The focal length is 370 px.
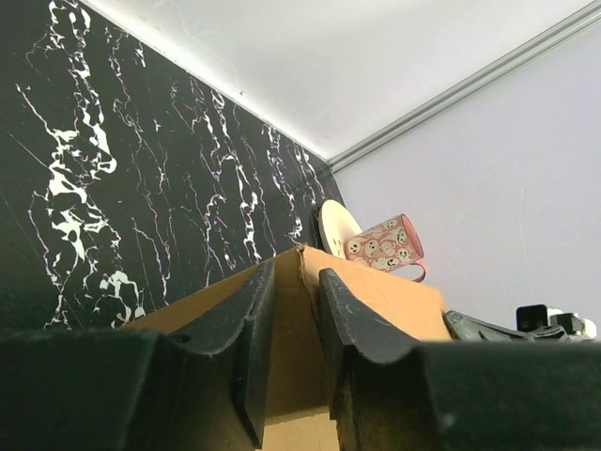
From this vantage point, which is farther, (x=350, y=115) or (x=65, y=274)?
(x=350, y=115)

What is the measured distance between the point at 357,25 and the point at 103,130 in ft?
1.390

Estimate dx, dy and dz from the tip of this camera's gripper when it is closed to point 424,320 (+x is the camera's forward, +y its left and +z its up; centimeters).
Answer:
(11.5, -9.1, -4.7)

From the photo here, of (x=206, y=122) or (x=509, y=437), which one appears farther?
(x=206, y=122)

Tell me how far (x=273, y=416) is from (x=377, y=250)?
0.517 m

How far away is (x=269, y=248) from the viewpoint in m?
0.481

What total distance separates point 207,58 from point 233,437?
0.556m

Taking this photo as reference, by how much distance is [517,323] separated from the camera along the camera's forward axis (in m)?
0.415

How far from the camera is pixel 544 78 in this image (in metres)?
0.723

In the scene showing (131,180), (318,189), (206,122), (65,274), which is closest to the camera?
(65,274)

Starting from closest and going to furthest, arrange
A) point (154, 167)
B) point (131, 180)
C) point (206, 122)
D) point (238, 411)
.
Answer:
point (238, 411) → point (131, 180) → point (154, 167) → point (206, 122)

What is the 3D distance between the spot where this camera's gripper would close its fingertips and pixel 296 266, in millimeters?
4

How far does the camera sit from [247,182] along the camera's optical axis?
1.672 feet

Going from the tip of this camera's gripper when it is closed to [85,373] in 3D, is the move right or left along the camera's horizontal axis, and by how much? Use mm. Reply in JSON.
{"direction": "left", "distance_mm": 17}

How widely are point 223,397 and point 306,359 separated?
0.263 ft

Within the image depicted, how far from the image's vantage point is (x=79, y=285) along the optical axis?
0.825ft

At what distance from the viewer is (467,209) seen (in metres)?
0.765

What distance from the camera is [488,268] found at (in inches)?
28.68

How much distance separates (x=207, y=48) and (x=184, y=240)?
12.42 inches

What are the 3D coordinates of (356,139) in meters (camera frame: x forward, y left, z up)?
(0.879, -0.131, 0.214)

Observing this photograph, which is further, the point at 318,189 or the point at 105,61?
the point at 318,189

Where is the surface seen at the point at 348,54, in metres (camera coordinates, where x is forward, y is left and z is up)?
(0.619, -0.080, 0.296)

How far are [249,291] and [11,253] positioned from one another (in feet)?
0.657

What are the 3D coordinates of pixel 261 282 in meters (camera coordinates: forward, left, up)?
(0.122, 0.013, -0.018)

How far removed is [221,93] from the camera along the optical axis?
561mm

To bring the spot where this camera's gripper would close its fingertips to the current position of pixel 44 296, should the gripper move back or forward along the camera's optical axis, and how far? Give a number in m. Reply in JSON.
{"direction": "forward", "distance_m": 0.081}

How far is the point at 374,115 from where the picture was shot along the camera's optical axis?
31.86 inches
